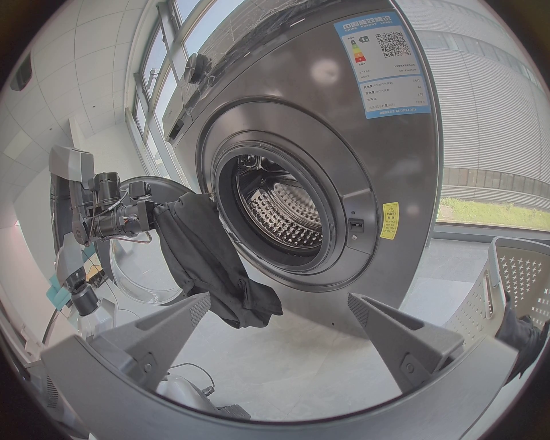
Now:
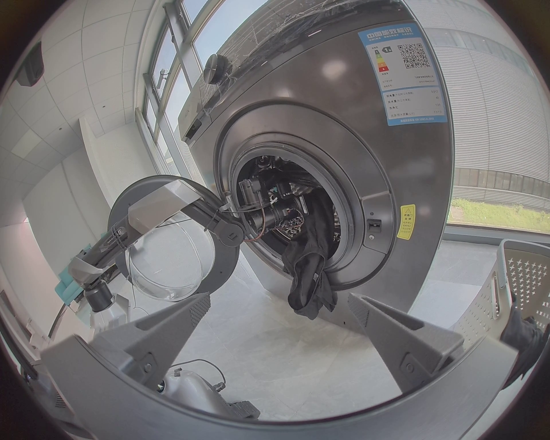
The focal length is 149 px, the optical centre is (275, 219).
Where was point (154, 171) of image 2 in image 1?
[143, 172]
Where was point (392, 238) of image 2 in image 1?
[375, 238]
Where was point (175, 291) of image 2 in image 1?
[159, 294]
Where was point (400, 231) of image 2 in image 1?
[383, 231]
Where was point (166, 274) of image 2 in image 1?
[151, 277]
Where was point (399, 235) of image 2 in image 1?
[382, 235]
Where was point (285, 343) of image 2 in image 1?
[274, 345]
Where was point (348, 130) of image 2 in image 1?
[325, 126]
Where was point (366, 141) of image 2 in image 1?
[344, 137]
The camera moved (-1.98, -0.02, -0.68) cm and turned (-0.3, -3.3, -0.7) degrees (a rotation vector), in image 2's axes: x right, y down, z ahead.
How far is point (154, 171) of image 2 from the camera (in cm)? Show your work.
Match in image 1: (143, 172)
Lens distortion: too large to triangulate
Depth ≈ 286.2 cm
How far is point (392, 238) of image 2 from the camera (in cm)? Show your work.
Match in image 1: (375, 238)
Lens distortion: too large to triangulate
Depth ≈ 18.2 cm
